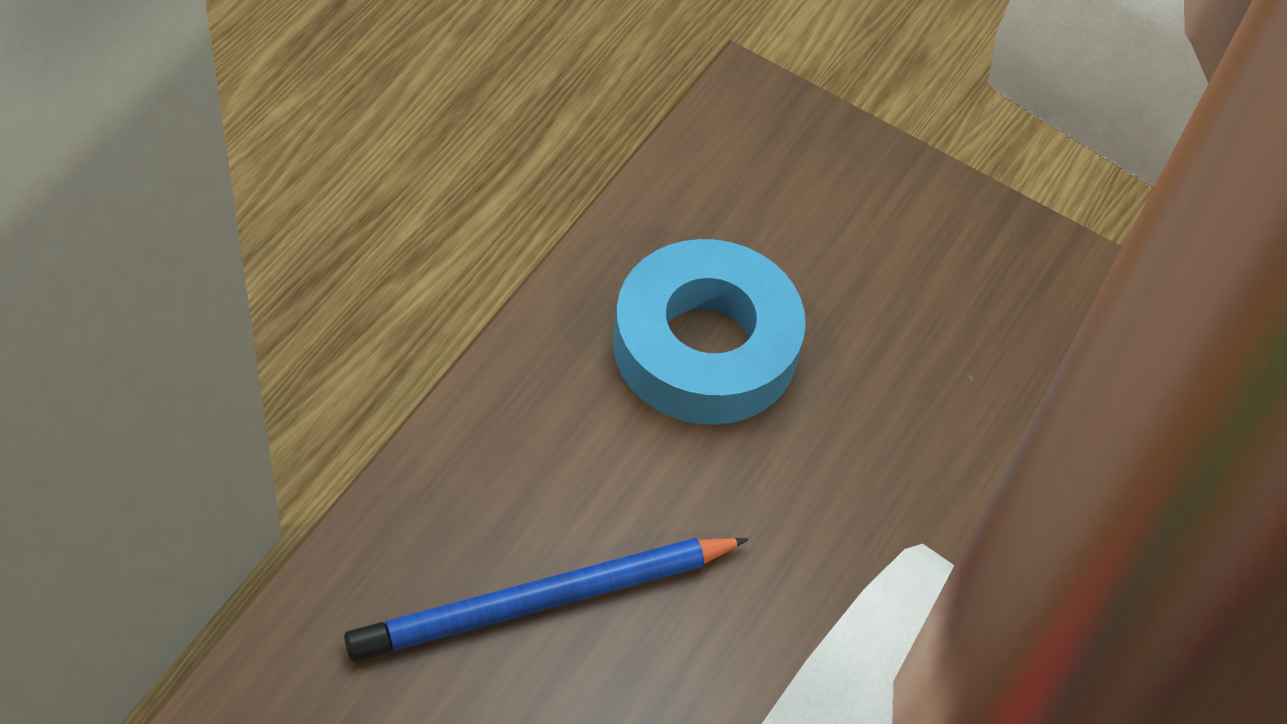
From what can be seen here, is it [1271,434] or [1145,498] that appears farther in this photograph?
[1145,498]

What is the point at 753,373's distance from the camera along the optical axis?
2.290 ft

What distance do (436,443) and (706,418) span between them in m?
0.09

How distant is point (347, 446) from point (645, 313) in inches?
34.59

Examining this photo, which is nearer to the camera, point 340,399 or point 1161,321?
point 1161,321

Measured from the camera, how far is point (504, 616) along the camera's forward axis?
2.144 feet

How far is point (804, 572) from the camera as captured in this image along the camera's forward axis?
0.68 meters

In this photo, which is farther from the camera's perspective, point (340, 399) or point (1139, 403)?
point (340, 399)

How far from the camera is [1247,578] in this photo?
344 millimetres

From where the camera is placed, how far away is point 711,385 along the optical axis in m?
0.69

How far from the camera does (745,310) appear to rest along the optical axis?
2.372 ft

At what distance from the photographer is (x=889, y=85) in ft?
5.90

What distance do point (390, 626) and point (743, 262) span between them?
184mm

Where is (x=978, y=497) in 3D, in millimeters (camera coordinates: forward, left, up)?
(700, -115, -47)

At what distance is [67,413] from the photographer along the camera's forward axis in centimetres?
112.3

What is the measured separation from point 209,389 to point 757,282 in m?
0.63

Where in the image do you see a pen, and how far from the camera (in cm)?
[533,596], 65.5 cm

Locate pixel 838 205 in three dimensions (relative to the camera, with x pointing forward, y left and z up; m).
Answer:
(0.766, -0.074, 0.059)
